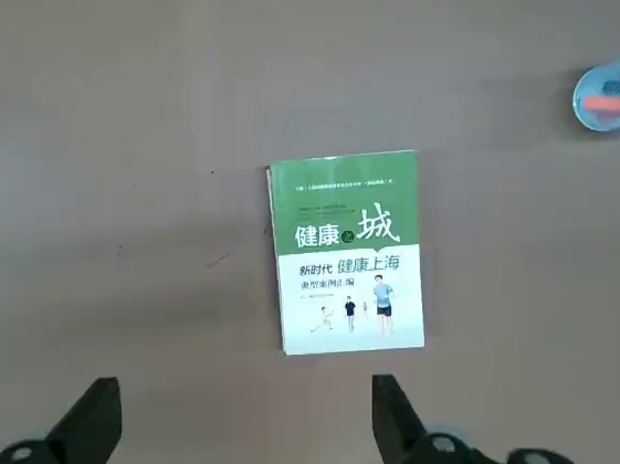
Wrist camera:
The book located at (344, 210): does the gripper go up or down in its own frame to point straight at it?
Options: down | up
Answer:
up
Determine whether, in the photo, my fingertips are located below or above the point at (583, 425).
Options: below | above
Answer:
above
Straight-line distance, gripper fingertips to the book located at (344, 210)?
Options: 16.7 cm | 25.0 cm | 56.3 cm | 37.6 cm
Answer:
37.6 cm
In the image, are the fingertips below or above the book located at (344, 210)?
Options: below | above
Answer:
below
